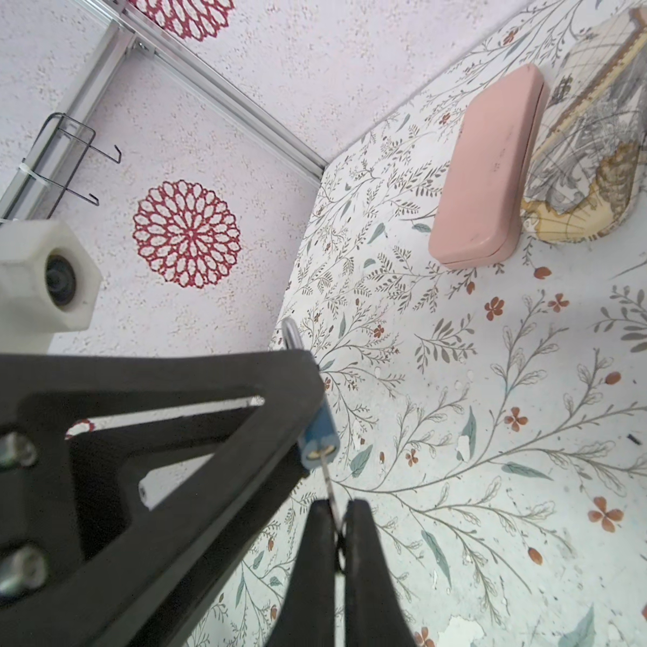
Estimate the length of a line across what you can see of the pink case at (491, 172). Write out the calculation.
True size: about 16.5 cm
Edges: (466, 267), (519, 68)
Apparent size = sqrt((519 - 466)^2 + (267 - 68)^2) = 206 px
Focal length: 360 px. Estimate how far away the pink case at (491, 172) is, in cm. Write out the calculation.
Distance from the camera = focal length * true size / apparent size = 360 * 16.5 / 206 = 28.8 cm
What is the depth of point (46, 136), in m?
0.48
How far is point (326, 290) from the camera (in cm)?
50.1
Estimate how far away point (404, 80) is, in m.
0.54
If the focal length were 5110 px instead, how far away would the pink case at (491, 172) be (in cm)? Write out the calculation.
Distance from the camera = focal length * true size / apparent size = 5110 * 16.5 / 206 = 409.3 cm
